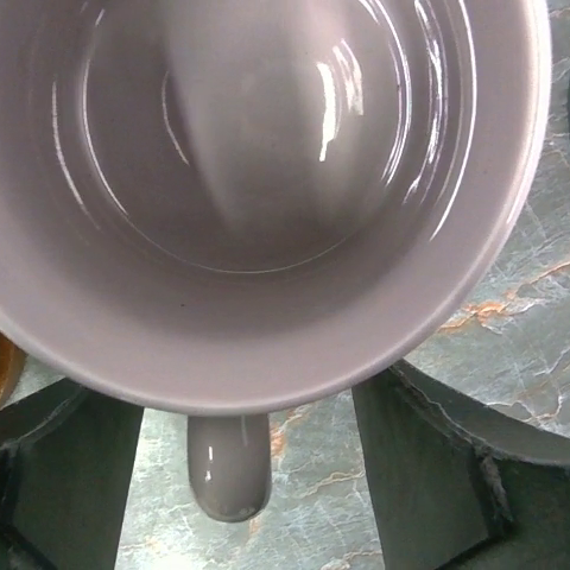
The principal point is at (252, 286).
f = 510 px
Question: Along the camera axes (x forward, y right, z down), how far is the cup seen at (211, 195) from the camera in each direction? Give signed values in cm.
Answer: (12.7, -1.0, -2.3)

